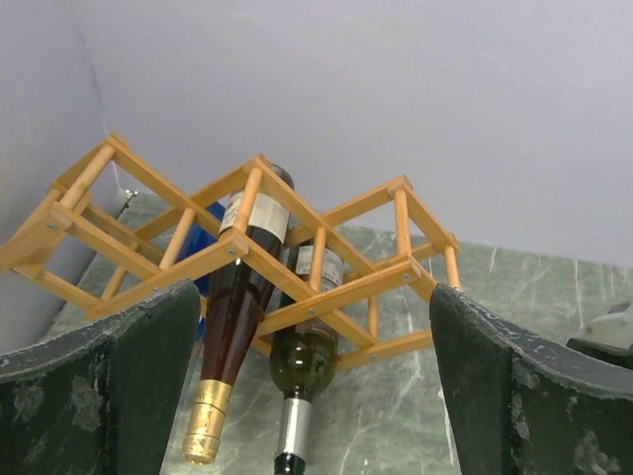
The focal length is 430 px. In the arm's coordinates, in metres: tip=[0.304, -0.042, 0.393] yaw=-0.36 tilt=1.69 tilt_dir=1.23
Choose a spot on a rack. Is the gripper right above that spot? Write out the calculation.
Rack: at (65, 215)
Going straight down, the gripper lands: below the picture
Gap right in the picture ≈ -0.201 m
Gap up in the picture ≈ 0.176 m
Picture right, in the arm's axes = (cos(yaw), sin(yaw)) = (cos(-0.36), sin(-0.36)) = (0.936, -0.352)
Picture up, in the arm's axes = (-sin(yaw), cos(yaw)) = (0.352, 0.936)
Move = gap right × picture right + gap up × picture up = -0.201 × (0.936, -0.352) + 0.176 × (0.352, 0.936) = (-0.126, 0.235) m
New position = tip + move = (0.304, -0.042) + (-0.126, 0.235) = (0.178, 0.193) m
Length of the move = √((-0.126)² + 0.235²) = 0.267 m
Lined up (within 0.02 m)? 0.267 ≥ 0.02, so no
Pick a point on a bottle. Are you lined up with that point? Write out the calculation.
Bottle: at (240, 287)
Going straight down, the gripper lands: below the picture
Gap right in the picture ≈ -0.052 m
Gap up in the picture ≈ 0.175 m
Picture right, in the arm's axes = (cos(yaw), sin(yaw)) = (cos(-0.36), sin(-0.36)) = (0.936, -0.352)
Picture up, in the arm's axes = (-sin(yaw), cos(yaw)) = (0.352, 0.936)
Move = gap right × picture right + gap up × picture up = -0.052 × (0.936, -0.352) + 0.175 × (0.352, 0.936) = (0.013, 0.182) m
New position = tip + move = (0.304, -0.042) + (0.013, 0.182) = (0.317, 0.140) m
Length of the move = √(0.013² + 0.182²) = 0.182 m
Lined up (within 0.02 m)? 0.182 ≥ 0.02, so no
